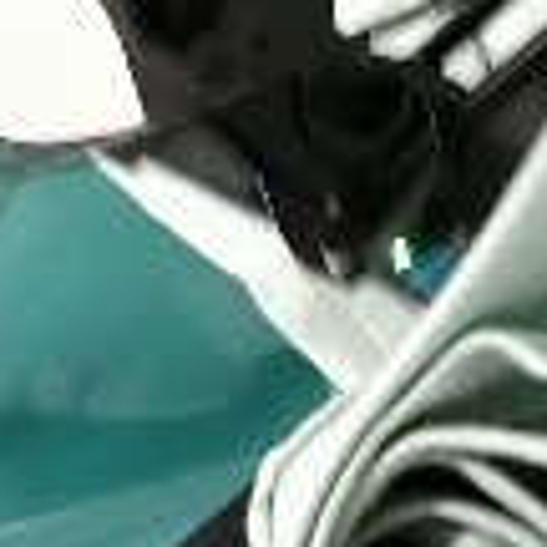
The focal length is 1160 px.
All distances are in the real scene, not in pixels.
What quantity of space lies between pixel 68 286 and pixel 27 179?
71 millimetres

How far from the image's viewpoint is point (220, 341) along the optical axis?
1.874 feet

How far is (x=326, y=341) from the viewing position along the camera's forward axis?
0.514m

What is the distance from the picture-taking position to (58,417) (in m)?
0.620

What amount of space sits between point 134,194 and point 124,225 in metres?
0.017

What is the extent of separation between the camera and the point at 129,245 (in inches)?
23.97

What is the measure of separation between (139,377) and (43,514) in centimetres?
9.7

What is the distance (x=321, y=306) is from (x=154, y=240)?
4.85 inches

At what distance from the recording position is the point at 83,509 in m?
0.602

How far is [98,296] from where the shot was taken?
2.018ft

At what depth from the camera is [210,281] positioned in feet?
1.899

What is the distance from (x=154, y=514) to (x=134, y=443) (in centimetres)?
3.8

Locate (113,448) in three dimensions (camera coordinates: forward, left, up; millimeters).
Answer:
(596, 83, -91)

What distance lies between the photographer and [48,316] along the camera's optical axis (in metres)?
0.632

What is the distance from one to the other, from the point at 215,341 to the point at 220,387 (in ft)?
0.075

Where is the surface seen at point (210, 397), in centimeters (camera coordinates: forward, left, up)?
(56.9, 3.1, -6.1)

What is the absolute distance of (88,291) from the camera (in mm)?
620

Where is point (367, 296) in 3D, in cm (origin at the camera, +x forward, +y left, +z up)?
(50.7, -4.1, -1.0)
